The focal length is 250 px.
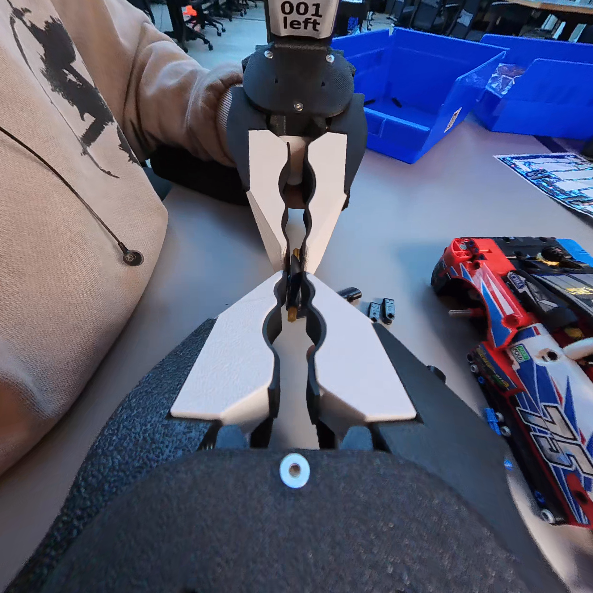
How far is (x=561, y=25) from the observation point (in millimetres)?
2920

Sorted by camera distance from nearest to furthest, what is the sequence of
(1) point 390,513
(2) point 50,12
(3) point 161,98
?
(1) point 390,513 < (2) point 50,12 < (3) point 161,98

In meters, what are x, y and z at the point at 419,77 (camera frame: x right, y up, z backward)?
(0.246, 0.438, -0.498)

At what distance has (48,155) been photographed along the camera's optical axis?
14.9 cm

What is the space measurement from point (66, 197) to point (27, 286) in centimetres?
6.1

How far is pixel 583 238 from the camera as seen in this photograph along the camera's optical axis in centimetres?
28.5

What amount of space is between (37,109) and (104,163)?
44mm

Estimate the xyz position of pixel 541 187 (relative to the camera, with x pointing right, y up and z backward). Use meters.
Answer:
(0.345, 0.154, -0.350)

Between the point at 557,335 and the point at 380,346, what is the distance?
0.142m

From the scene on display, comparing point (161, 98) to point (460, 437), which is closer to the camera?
point (460, 437)

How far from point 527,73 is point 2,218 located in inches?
25.76

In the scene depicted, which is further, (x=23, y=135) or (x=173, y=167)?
(x=173, y=167)

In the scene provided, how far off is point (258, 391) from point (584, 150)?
67.2 cm

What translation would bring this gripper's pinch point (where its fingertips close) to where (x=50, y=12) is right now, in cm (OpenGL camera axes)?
(-17.3, 18.5, -2.2)

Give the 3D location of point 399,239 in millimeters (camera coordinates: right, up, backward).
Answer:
(111, 62, -268)

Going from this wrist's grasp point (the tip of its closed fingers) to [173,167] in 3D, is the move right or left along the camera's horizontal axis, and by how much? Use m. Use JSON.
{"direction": "left", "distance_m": 0.148}

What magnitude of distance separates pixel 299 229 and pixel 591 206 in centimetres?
38.1

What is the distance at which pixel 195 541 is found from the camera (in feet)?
0.134

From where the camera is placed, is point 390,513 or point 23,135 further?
point 23,135

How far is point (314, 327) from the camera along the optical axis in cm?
10.4

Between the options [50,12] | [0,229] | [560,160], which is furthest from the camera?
[560,160]

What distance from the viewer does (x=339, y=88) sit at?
0.161 meters

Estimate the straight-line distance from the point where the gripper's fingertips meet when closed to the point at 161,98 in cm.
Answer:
27.4

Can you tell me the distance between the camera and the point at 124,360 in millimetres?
173

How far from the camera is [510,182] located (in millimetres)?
354

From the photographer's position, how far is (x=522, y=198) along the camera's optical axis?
0.330 meters

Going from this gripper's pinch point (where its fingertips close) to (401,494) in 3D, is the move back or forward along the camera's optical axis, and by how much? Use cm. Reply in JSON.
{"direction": "back", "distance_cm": 10.6}
